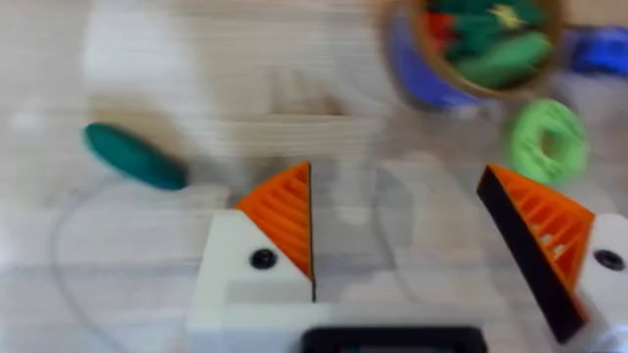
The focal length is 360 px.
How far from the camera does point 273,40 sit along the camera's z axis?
373mm

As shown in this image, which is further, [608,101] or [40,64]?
[608,101]

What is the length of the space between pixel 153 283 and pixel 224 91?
0.627 feet

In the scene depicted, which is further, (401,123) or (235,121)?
(401,123)

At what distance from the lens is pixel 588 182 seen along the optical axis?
422mm

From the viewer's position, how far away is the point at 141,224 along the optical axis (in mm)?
321

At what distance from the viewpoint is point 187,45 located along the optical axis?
35.4cm

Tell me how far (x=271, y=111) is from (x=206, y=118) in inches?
2.50

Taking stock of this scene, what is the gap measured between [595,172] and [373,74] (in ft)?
0.966

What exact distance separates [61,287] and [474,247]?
1.297 ft

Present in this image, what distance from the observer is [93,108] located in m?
0.326

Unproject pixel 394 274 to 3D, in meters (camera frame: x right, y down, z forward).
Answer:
(0.085, 0.095, 0.362)

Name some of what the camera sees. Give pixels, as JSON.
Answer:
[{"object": "dark green vegetable", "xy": [134, 157]}]

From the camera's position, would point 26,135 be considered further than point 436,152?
No

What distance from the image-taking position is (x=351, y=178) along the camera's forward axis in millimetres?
367

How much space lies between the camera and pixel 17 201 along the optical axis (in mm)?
303

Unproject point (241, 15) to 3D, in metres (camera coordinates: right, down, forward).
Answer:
(-0.072, -0.171, 0.370)

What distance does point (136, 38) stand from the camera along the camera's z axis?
34.4 cm
